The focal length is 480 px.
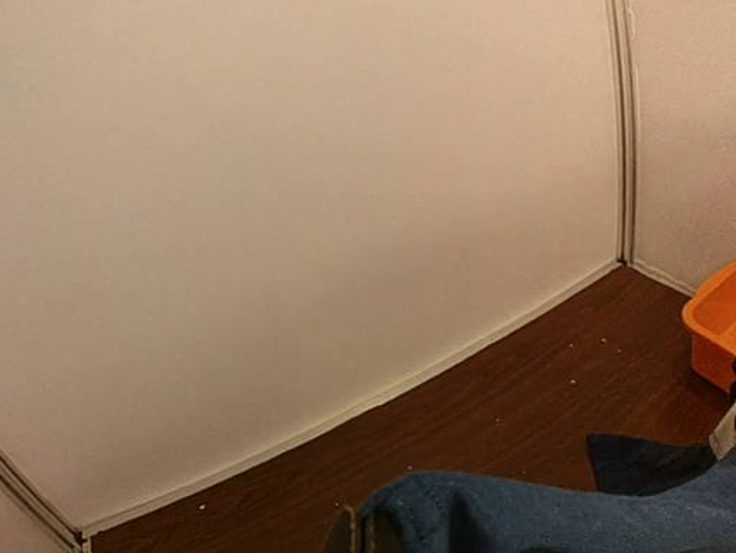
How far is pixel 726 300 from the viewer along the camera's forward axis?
0.631 metres

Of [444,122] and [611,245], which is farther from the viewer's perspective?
[611,245]

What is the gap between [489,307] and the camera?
31.88 inches

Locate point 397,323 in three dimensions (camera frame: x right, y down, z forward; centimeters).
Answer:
(4.5, 7.2, 73.1)

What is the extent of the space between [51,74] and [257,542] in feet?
2.036

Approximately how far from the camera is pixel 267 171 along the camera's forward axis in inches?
22.20

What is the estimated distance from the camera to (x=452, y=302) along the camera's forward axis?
0.767 meters

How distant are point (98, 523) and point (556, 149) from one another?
38.42 inches

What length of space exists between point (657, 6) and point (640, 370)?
616 millimetres

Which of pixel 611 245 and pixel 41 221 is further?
pixel 611 245

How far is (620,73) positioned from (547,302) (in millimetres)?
459

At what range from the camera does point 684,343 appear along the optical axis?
669 millimetres

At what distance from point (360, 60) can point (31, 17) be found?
1.305 ft

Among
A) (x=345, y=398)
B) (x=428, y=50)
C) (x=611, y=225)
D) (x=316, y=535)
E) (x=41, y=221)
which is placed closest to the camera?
(x=41, y=221)

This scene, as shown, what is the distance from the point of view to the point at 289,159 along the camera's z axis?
571 mm

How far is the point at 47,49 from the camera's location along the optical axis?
1.305ft

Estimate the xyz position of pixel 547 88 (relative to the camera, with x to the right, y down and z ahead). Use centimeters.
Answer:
(29.4, -30.6, 70.4)

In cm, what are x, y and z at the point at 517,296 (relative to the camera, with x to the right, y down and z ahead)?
(27.0, 3.5, 83.2)

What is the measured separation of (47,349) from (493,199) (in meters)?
0.678

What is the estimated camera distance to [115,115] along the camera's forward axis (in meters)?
0.462

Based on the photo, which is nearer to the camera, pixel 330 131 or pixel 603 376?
pixel 330 131

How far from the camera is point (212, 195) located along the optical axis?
54.4cm

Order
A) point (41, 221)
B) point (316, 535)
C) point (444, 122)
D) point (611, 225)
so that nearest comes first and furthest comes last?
point (41, 221), point (316, 535), point (444, 122), point (611, 225)
